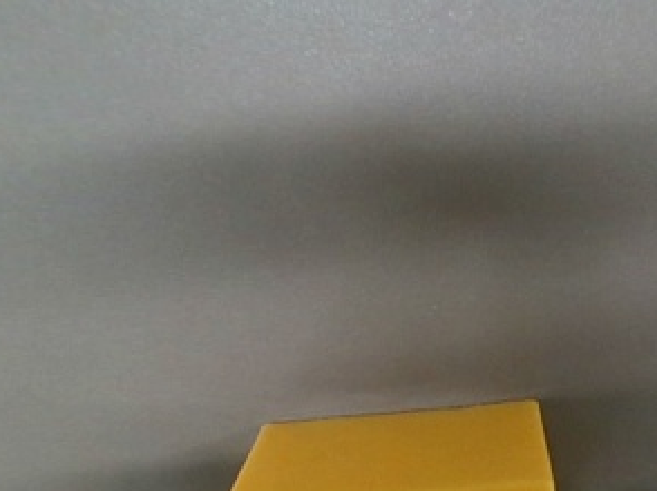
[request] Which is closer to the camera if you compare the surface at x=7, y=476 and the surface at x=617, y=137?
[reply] the surface at x=617, y=137
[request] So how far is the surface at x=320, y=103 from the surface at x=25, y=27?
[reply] about 2.4 inches
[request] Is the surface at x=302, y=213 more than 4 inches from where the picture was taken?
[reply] yes
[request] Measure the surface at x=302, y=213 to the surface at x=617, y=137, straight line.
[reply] about 2.7 inches
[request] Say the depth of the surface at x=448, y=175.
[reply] about 7.1 inches
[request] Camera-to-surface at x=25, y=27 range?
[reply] about 7.2 inches
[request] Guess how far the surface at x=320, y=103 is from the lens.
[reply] about 7.1 inches
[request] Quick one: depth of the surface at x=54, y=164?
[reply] about 7.5 inches
